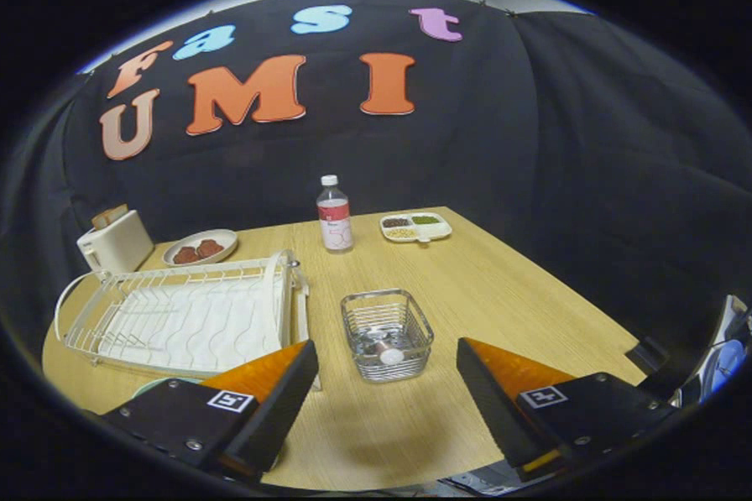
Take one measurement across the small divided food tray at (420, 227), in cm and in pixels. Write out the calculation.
Real span: about 16.8 cm
Edges: (380, 227), (450, 227)
Span in pixels = 450 - 380 = 70 px
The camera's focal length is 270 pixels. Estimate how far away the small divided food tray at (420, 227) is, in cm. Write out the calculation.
Depth = focal length * real span / span in pixels = 270 * 16.8 / 70 = 64.8 cm
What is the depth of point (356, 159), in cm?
71.7
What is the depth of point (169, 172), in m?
0.597
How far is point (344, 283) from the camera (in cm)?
46.6
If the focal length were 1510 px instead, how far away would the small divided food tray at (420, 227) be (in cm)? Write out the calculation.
Depth = focal length * real span / span in pixels = 1510 * 16.8 / 70 = 362.4 cm
